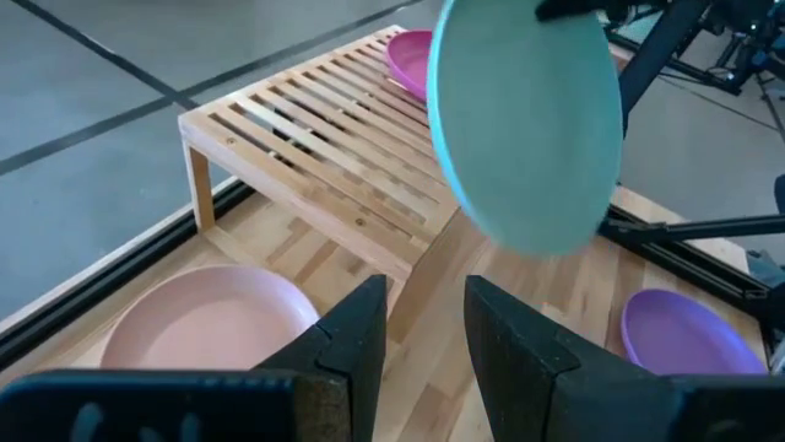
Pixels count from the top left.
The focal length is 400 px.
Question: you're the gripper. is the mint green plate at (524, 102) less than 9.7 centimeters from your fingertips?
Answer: Nope.

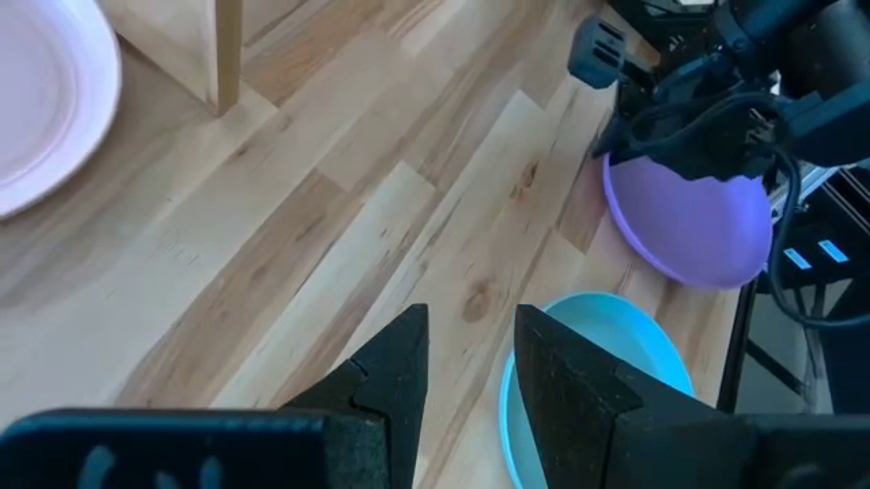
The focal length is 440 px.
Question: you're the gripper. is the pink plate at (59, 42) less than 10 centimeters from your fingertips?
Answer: Nope.

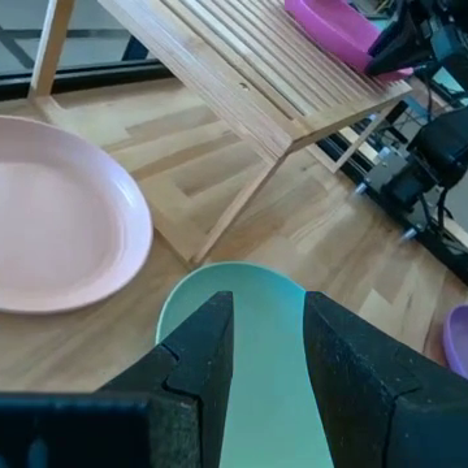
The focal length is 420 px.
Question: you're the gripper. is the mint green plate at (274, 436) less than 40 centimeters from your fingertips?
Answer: Yep.

